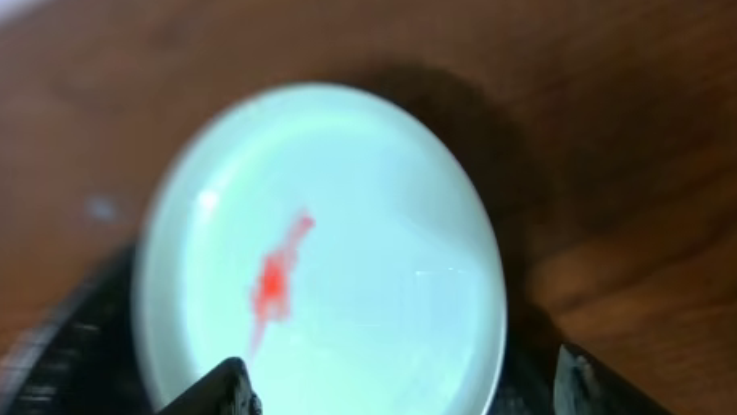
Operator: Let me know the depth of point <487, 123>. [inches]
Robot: About 10.1in
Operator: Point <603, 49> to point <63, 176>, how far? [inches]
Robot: About 14.0in
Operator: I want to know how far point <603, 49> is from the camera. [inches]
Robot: About 9.6in
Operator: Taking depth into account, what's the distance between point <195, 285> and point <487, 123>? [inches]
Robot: About 6.6in
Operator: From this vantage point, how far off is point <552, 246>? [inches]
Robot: About 8.9in
